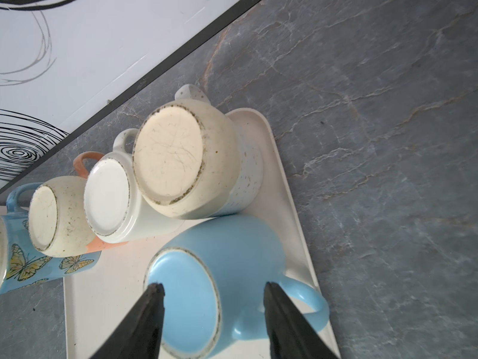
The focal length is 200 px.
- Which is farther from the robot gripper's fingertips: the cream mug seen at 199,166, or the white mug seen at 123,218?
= white mug
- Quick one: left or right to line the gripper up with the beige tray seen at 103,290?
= left
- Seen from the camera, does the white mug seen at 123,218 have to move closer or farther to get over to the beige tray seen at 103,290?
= farther
